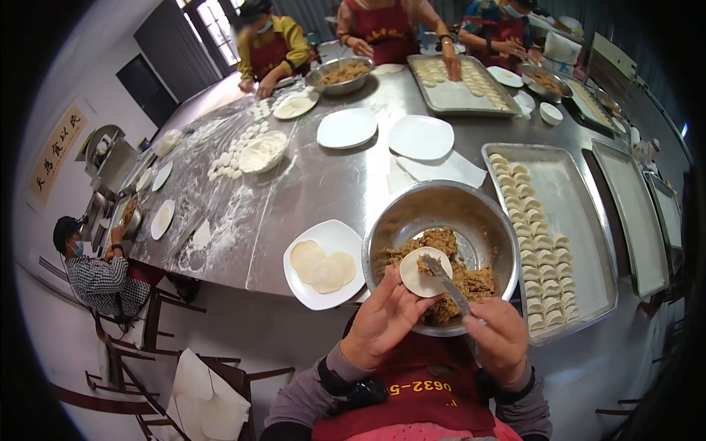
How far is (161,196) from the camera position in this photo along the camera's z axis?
746mm

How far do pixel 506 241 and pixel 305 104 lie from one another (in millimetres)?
769

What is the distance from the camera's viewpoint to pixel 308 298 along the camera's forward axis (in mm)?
427

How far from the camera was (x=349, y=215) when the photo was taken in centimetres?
51.6

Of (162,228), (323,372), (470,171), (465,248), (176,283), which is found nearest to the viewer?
(323,372)

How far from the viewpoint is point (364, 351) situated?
0.830 feet

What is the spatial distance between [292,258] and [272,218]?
0.482 feet

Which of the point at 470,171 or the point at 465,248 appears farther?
the point at 470,171

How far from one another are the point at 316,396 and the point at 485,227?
16.85 inches

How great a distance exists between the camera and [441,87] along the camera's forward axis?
26.39 inches

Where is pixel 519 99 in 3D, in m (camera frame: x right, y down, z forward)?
(0.568, -0.447, 0.534)

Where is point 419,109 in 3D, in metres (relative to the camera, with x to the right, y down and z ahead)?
(0.206, -0.384, 0.640)

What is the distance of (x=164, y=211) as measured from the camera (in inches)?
26.49

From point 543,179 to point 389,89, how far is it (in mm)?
624

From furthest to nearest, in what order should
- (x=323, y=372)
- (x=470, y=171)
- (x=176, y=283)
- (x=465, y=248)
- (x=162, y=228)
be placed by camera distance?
(x=176, y=283)
(x=162, y=228)
(x=470, y=171)
(x=465, y=248)
(x=323, y=372)

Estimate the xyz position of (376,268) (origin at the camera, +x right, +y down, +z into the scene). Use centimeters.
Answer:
(3.8, 7.9, 42.4)

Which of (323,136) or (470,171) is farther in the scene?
(323,136)

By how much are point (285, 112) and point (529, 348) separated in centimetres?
97.9

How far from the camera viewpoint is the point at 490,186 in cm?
50.2

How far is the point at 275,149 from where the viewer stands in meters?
0.60

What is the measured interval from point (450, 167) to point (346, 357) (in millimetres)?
479

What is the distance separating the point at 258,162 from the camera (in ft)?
1.95

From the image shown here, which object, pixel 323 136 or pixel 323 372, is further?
pixel 323 136
